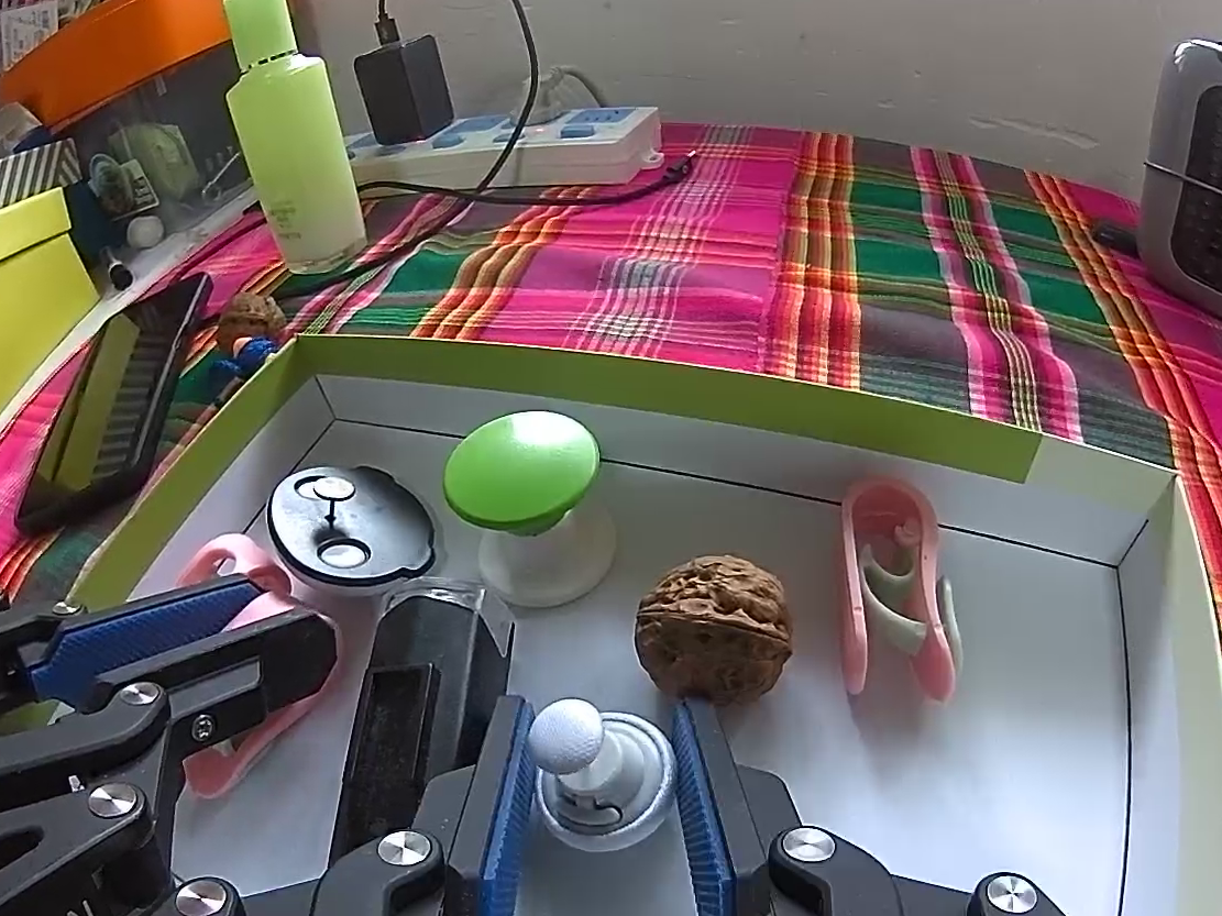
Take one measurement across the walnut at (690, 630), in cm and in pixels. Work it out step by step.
True size ≈ 2.9 cm
Endpoints: (635, 630), (791, 630)
Apparent size = 791 - 635 = 156 px
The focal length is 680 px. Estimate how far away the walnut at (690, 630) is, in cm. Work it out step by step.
Depth = focal length · true size / apparent size = 680 · 2.9 / 156 = 12.6 cm
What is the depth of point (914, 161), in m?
0.320
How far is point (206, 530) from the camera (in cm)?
16.8
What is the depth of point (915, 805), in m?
0.113
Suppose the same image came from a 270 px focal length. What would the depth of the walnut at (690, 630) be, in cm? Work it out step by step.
Depth = focal length · true size / apparent size = 270 · 2.9 / 156 = 5.0 cm
